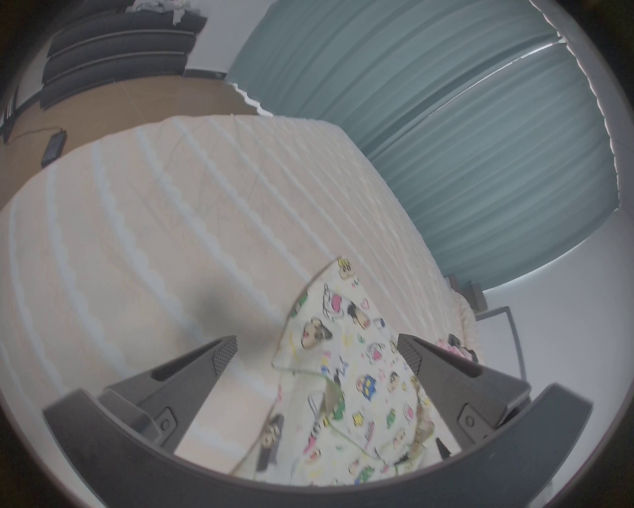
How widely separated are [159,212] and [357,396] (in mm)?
373

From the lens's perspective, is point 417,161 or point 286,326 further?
point 417,161

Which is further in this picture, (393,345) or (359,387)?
(393,345)

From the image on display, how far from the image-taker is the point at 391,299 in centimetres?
40.6

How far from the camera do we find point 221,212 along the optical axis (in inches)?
8.18

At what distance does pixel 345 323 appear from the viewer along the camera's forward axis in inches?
10.36

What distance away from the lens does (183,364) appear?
0.049 metres

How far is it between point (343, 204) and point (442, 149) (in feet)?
3.673

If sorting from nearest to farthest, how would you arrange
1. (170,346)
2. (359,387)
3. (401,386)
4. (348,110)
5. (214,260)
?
(170,346) → (214,260) → (359,387) → (401,386) → (348,110)

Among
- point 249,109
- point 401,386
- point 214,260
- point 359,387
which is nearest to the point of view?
point 214,260

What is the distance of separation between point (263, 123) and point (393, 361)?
2.137ft

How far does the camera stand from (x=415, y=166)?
3.500ft

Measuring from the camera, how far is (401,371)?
316 mm

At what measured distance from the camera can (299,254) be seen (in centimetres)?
26.8

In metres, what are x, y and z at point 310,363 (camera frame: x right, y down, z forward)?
(-0.006, 0.123, 0.172)

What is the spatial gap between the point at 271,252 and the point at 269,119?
42.0cm

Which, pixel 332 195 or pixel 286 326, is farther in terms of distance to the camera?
pixel 332 195

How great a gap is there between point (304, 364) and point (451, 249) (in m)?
1.675

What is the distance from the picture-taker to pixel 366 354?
26.6cm

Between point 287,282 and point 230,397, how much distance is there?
0.155m

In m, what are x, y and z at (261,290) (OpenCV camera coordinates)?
(-0.067, 0.045, 0.204)

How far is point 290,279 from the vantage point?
23.7cm

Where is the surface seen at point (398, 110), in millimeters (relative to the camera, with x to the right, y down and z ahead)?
(574, -987, 897)
